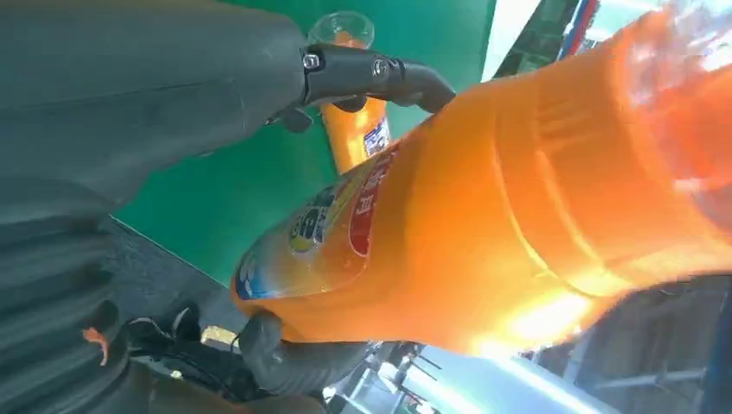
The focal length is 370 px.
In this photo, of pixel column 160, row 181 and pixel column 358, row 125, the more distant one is pixel column 358, row 125.
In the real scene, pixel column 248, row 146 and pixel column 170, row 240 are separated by ten centimetres, point to point.
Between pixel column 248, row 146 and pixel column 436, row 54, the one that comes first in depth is pixel column 248, row 146.
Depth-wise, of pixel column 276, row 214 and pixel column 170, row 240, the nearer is pixel column 170, row 240.
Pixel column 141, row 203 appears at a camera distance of twenty-six centimetres.
